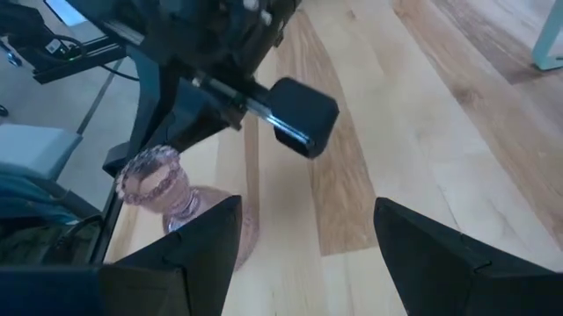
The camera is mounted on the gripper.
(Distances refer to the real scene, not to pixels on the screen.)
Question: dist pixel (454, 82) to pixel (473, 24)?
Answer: 9.3cm

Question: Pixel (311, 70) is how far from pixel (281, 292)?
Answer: 23.3cm

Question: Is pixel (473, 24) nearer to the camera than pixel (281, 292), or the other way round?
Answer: Pixel (281, 292)

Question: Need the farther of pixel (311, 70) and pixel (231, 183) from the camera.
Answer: Pixel (311, 70)

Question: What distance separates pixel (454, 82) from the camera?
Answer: 25.2cm

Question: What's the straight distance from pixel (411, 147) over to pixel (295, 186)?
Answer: 9.6cm

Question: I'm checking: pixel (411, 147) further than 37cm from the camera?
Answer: No

